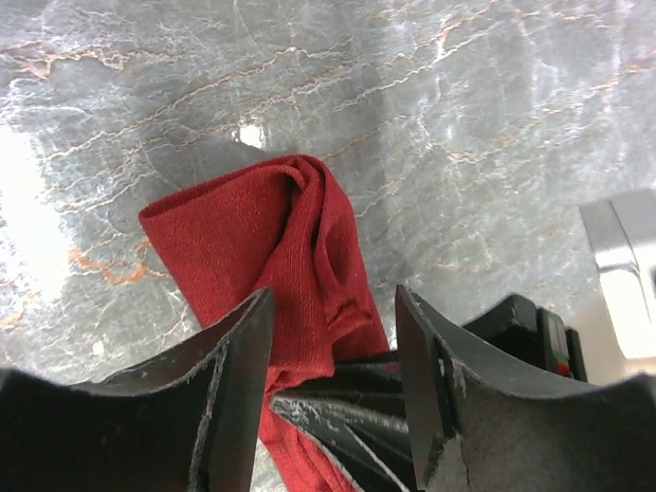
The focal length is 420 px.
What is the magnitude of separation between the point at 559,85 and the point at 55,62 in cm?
25.1

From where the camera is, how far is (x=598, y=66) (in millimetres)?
246

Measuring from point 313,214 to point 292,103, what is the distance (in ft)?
0.17

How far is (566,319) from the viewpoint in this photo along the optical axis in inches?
13.03

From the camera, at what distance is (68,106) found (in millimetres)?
148

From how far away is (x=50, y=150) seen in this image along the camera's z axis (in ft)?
0.49

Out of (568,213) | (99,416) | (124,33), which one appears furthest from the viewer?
(568,213)

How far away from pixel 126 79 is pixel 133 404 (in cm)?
14.0

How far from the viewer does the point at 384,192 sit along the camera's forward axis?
0.21 metres

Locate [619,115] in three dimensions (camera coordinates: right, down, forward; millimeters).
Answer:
(195, -87, 270)

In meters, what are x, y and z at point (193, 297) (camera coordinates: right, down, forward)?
(-0.054, 0.021, 0.167)

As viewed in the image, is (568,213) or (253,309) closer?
(253,309)

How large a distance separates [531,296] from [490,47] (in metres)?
0.18

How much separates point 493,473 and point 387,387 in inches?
5.16

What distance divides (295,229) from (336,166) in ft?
0.17

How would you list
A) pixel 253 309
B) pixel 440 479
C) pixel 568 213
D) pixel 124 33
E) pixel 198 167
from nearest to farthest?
pixel 440 479, pixel 253 309, pixel 124 33, pixel 198 167, pixel 568 213

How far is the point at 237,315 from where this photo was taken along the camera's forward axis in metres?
0.12

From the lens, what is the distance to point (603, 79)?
252 mm

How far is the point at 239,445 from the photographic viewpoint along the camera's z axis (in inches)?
3.88

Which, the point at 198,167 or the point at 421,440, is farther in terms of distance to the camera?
the point at 198,167

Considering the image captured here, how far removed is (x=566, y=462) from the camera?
0.04 meters

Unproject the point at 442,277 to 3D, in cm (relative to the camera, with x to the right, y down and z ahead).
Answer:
(7.1, 2.0, 25.5)

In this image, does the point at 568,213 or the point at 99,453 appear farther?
the point at 568,213
